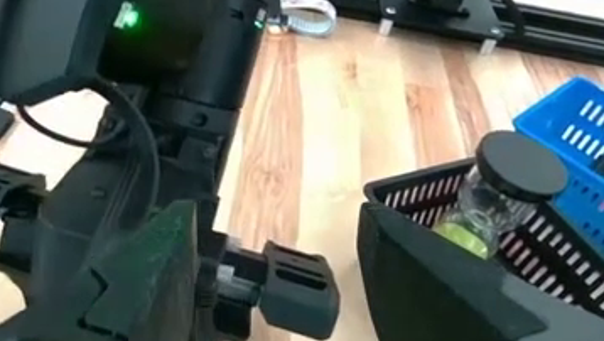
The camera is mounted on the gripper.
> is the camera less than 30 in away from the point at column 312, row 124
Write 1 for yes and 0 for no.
1
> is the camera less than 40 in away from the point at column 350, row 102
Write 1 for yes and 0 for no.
1
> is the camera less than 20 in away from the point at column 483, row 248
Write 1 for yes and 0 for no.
1
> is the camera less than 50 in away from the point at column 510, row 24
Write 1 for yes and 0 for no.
1
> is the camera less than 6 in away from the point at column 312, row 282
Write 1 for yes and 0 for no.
0
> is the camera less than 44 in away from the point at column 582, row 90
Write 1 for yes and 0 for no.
1
